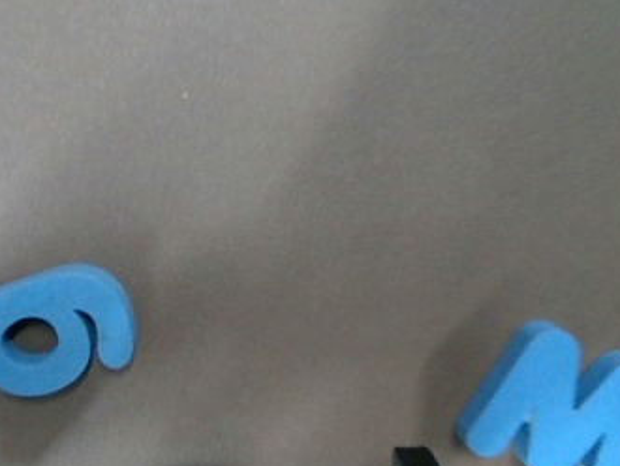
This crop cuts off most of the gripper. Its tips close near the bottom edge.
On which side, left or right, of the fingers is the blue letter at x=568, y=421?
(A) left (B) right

B

